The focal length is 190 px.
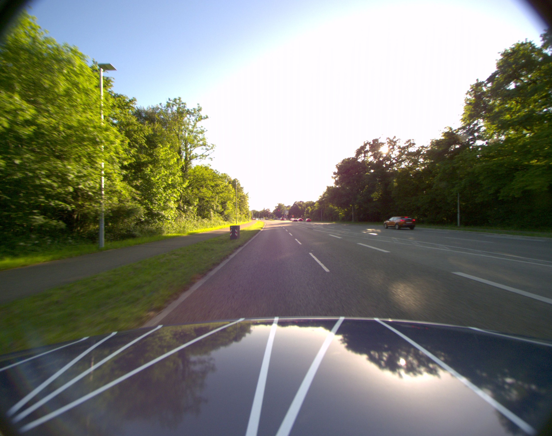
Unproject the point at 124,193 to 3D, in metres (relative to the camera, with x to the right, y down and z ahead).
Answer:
(-7.93, -1.40, 10.09)

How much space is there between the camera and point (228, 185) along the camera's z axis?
52.5 meters

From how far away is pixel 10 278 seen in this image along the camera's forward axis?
5.37 meters

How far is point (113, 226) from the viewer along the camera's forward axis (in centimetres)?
1053

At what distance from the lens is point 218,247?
11419 mm

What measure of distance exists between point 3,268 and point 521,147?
97.7 ft

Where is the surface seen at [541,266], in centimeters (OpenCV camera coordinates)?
(829, 145, 609)

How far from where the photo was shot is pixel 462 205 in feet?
80.5

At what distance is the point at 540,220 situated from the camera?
1598 cm

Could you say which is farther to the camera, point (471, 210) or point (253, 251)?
point (471, 210)

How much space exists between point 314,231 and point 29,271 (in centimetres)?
1999

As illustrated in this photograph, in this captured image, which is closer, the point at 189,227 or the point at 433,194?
the point at 189,227

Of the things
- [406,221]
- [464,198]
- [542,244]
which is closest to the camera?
[542,244]

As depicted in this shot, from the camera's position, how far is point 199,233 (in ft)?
63.7

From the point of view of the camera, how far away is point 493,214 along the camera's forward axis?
2127 centimetres

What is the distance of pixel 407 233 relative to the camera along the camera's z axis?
17870 millimetres

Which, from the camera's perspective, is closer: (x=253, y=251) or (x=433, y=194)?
(x=253, y=251)

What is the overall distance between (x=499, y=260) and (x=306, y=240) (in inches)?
361

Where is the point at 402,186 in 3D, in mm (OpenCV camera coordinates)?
(23050, -6161, 35708)

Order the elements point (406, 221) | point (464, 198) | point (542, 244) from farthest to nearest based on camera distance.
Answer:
point (464, 198) > point (406, 221) > point (542, 244)

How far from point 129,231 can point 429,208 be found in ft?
118

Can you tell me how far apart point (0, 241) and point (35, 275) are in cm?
330

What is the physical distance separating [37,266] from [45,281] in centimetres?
204
